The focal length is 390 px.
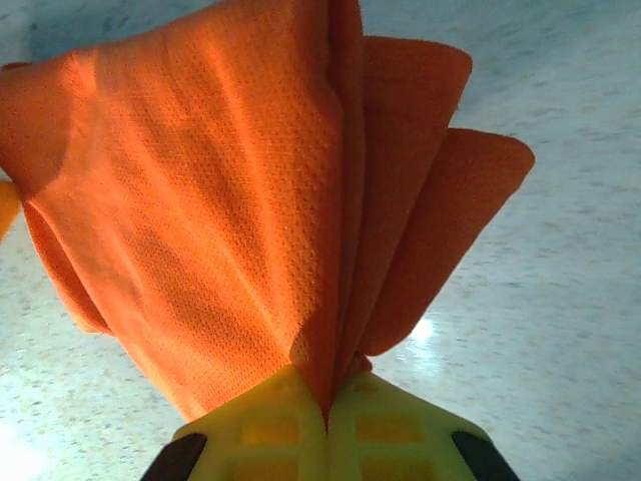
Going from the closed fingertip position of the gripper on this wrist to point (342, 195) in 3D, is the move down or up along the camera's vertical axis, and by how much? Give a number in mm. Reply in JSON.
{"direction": "up", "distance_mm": 46}

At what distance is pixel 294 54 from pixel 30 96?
0.143 metres

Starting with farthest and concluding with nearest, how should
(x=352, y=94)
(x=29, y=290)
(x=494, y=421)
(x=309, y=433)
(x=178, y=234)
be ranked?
(x=494, y=421), (x=29, y=290), (x=178, y=234), (x=352, y=94), (x=309, y=433)

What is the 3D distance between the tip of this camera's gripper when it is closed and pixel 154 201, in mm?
96

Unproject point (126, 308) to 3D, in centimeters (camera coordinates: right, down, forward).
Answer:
(-8.8, 2.9, 17.5)

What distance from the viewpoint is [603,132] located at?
0.197 meters

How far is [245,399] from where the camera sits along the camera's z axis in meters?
0.075

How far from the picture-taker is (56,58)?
15.9 cm

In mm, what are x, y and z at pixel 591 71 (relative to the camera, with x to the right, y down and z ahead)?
(131, -84, 188)

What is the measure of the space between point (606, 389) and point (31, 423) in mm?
382

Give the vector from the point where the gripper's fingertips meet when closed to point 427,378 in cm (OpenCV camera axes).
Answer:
(6.5, 5.0, 15.5)

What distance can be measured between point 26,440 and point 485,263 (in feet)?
1.065

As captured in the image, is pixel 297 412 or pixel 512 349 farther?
pixel 512 349

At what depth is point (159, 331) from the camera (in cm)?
15.9

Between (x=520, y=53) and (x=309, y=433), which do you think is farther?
(x=520, y=53)

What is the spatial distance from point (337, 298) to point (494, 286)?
0.171m

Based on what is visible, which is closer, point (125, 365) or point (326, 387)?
point (326, 387)

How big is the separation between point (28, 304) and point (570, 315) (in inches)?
12.78

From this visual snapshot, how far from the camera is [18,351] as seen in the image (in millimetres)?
244

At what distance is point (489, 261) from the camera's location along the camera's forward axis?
221mm

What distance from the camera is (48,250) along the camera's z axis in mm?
200

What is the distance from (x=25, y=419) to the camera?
0.859 ft

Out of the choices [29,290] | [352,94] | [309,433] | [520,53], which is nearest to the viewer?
[309,433]

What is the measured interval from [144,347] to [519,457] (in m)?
0.258

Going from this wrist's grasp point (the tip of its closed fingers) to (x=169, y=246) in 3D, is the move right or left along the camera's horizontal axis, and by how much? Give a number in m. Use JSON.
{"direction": "left", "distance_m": 0.059}

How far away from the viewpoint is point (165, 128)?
0.129 m

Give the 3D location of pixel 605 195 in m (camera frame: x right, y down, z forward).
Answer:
(0.152, -0.026, 0.208)
